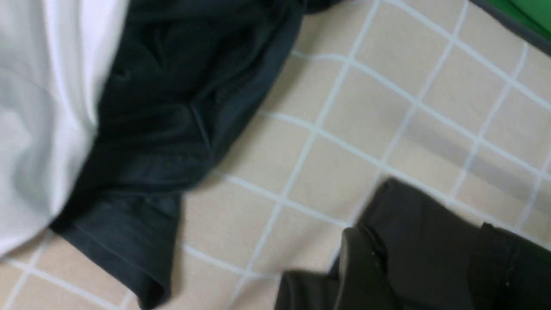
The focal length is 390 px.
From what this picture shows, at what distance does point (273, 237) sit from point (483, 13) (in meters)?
0.175

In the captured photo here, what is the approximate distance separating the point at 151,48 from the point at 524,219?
0.218m

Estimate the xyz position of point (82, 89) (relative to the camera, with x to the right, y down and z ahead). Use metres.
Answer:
(-0.071, -0.026, 0.143)

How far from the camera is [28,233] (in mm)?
164

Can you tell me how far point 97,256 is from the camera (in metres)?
0.174

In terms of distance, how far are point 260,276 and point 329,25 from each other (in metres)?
0.132

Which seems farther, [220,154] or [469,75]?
[469,75]

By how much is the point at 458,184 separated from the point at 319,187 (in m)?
0.081

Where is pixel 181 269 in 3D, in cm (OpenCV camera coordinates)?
(-4.6, 5.2, 18.5)

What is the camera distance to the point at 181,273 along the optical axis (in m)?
0.185

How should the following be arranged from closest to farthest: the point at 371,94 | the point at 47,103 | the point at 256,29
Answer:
1. the point at 47,103
2. the point at 256,29
3. the point at 371,94

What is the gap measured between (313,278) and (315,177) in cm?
5.1

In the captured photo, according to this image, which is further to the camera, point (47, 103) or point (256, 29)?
point (256, 29)

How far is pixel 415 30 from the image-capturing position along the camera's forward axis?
0.215m

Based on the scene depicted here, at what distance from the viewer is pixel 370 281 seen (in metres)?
0.084

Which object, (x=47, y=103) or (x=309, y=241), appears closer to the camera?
(x=47, y=103)

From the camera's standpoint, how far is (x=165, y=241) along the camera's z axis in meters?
0.179

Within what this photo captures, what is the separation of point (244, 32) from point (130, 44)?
53 mm

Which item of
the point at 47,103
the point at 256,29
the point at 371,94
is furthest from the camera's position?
the point at 371,94

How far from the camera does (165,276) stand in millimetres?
175

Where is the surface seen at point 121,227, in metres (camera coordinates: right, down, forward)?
(-0.070, 0.030, 0.175)

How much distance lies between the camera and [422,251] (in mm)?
210

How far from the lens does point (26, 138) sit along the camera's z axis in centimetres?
14.6
